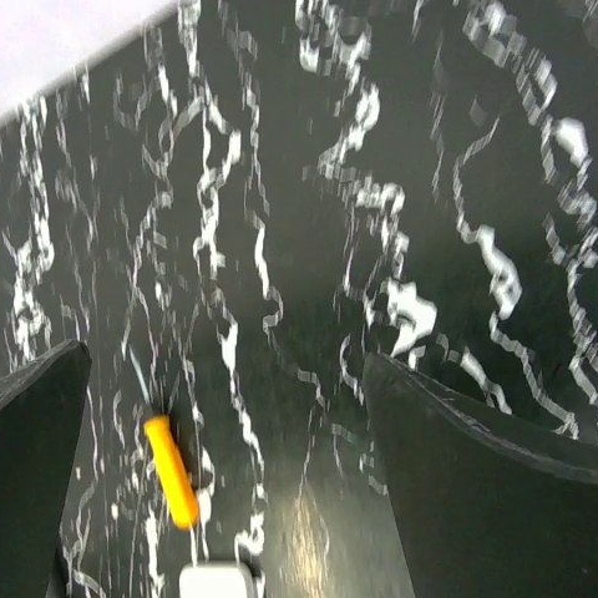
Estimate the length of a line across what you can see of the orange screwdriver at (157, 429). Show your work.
Physical size ≈ 14.5 cm
Endpoints: (130, 347), (190, 527)
Size in pixels = √((190 − 130)² + (527 − 347)²) = 190 px
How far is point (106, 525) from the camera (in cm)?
37.1
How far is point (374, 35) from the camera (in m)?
0.350
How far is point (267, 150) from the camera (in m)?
0.374
